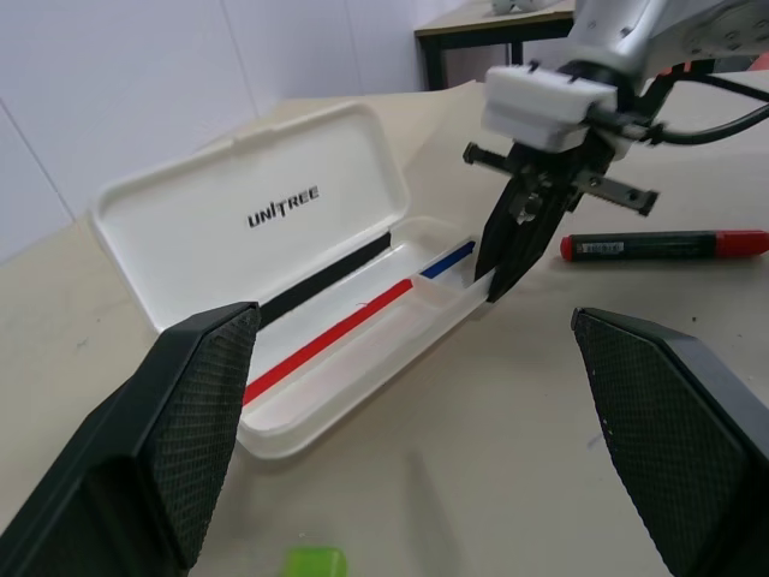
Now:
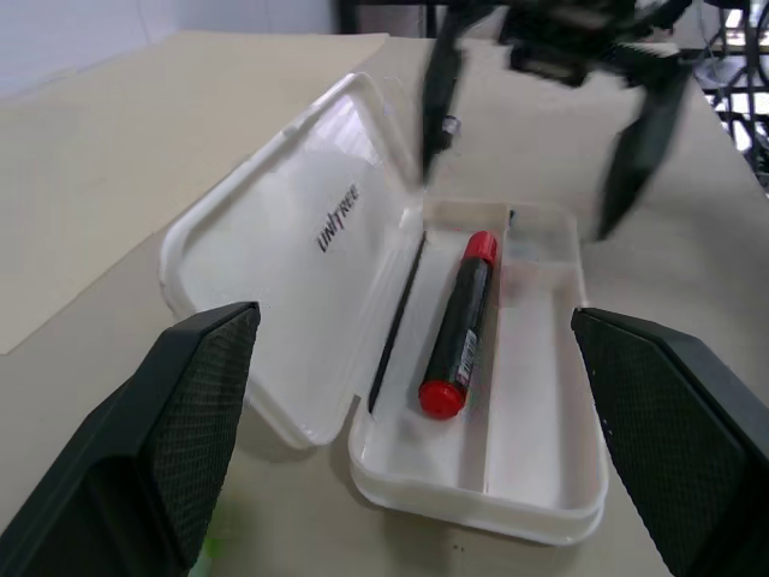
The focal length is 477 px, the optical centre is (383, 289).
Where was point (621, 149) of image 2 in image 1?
moved
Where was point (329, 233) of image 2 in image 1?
moved
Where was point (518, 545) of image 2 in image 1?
out of view
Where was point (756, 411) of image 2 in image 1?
on the gripper
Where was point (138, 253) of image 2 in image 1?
hidden
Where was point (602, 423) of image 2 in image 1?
on the gripper
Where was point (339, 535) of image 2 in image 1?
out of view
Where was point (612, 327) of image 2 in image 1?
on the gripper
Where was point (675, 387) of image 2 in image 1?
on the gripper
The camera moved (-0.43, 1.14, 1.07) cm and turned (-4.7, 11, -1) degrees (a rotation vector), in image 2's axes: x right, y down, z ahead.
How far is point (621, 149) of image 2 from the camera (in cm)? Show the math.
Match in image 1: it moved, so can't triangulate
Depth ≈ 19.4 cm
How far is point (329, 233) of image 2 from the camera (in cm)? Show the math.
Match in image 1: it moved, so can't triangulate
Depth ≈ 20.9 cm
